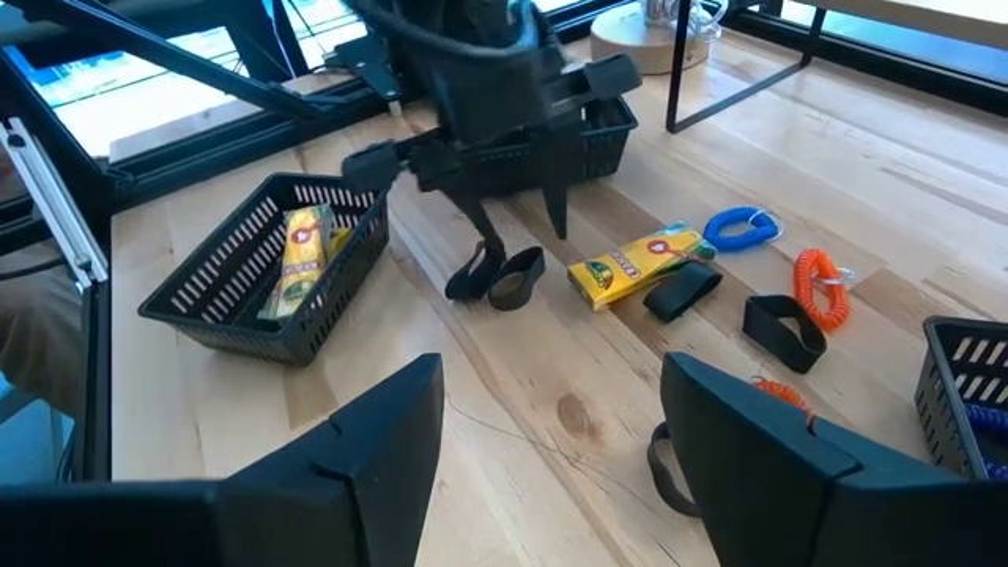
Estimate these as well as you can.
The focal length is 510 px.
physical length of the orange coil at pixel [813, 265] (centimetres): 5.1
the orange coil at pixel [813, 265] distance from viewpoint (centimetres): 34.1
